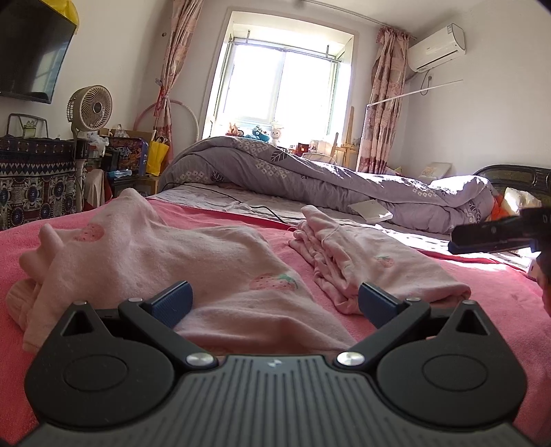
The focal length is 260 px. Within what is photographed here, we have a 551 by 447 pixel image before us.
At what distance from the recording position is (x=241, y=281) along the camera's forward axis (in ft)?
0.559

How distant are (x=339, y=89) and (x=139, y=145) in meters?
2.329

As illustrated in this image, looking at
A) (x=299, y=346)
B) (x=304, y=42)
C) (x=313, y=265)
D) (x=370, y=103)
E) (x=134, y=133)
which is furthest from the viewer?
(x=304, y=42)

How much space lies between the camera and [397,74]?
2242 millimetres

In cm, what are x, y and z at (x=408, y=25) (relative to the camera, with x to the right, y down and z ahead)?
(151.1, -228.4, 201.0)

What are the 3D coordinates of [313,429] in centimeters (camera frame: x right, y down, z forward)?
(0.7, 4.0, 3.8)

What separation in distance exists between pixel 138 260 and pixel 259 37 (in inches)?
142.38

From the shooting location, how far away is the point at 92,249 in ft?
0.393

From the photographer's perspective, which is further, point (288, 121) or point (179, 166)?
point (288, 121)

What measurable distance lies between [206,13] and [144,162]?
1.868 m

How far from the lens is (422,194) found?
1.113 m

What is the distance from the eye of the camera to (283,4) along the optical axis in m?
2.138

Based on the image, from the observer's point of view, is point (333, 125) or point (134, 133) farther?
point (333, 125)

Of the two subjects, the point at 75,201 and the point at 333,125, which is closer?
the point at 75,201

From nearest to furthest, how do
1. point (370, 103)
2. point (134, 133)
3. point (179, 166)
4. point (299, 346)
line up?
point (299, 346) < point (179, 166) < point (134, 133) < point (370, 103)

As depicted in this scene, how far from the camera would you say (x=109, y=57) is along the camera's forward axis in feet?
4.593

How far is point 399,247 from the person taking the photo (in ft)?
1.148

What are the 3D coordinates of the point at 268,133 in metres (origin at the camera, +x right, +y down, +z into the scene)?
(-0.116, -1.147, 3.153)

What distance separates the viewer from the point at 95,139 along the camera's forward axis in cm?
142.0

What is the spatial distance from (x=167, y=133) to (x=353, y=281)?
2.501 meters

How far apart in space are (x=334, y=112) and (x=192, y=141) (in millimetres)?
1702

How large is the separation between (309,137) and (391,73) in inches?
49.85

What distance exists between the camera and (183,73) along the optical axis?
2.204 meters
